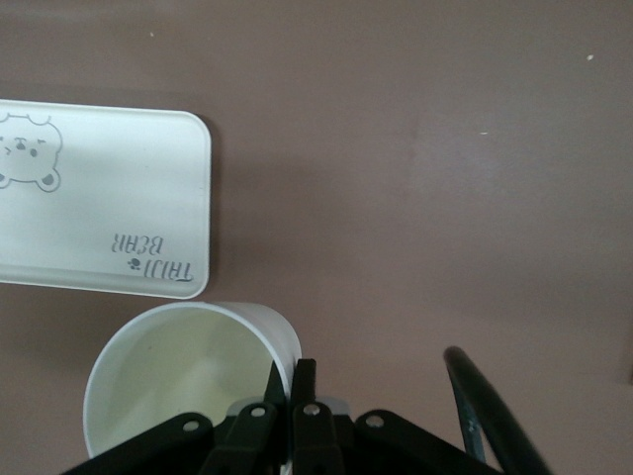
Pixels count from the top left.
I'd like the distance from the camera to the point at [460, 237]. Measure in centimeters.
Around 43.9 centimeters.
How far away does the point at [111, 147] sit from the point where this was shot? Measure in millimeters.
Roughly 446 millimeters.
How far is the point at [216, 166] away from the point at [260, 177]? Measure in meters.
It comes to 0.054 meters.
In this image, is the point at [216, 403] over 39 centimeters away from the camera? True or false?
false
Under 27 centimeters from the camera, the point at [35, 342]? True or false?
false
